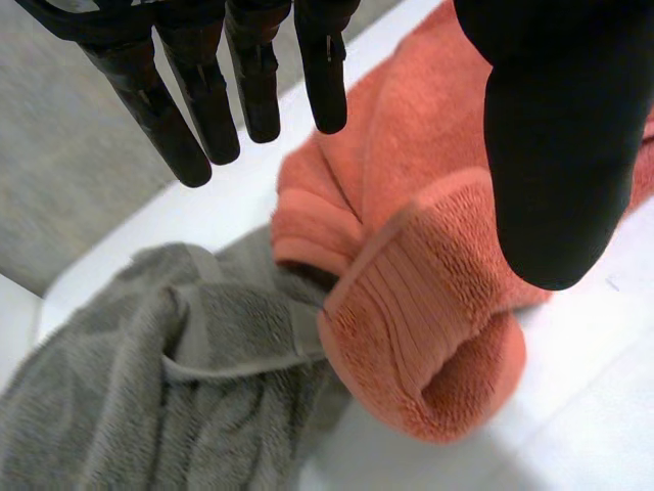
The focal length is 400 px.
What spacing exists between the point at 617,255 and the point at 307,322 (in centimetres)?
15.9

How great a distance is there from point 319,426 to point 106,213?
0.49m

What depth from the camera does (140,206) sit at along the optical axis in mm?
583

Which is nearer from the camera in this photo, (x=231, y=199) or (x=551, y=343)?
(x=551, y=343)

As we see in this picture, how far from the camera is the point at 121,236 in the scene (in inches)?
21.73

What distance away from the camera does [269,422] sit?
19.9 centimetres

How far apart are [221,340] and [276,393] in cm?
4.1

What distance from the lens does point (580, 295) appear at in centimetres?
19.5

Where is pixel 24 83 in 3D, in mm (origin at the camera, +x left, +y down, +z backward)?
(354, -193, -464)

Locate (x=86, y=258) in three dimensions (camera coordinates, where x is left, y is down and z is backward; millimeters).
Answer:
(343, 13, -565)

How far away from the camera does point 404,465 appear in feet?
0.61

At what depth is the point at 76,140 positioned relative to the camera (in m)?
0.51

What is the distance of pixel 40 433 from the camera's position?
0.24 meters

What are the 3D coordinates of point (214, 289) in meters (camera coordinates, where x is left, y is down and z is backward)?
(0.068, 0.025, -0.240)

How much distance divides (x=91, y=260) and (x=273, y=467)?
0.48 m

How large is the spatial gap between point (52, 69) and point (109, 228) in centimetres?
21.3

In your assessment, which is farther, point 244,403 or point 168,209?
point 168,209

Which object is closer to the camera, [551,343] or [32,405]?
[551,343]

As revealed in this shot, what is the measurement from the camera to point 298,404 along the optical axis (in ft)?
0.67

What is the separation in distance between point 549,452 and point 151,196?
1.871 ft

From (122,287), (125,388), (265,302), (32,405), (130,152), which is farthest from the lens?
(130,152)

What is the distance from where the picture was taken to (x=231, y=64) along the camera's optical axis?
1.815 ft

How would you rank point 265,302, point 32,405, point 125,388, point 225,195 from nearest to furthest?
point 125,388 → point 265,302 → point 32,405 → point 225,195
